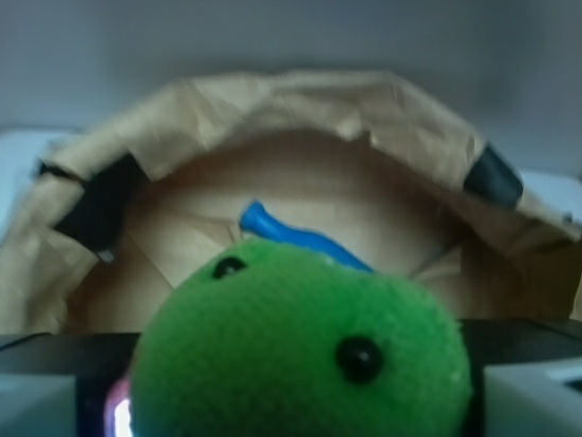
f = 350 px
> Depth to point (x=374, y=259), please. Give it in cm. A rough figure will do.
21 centimeters.
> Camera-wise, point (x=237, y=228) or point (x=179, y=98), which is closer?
Point (x=179, y=98).
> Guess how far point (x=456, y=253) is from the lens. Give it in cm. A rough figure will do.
22 centimeters.
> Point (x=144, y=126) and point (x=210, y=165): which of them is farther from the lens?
Point (x=210, y=165).
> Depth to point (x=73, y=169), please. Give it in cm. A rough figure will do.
12 centimeters.
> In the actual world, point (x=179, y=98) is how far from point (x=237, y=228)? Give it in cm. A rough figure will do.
9 centimeters.
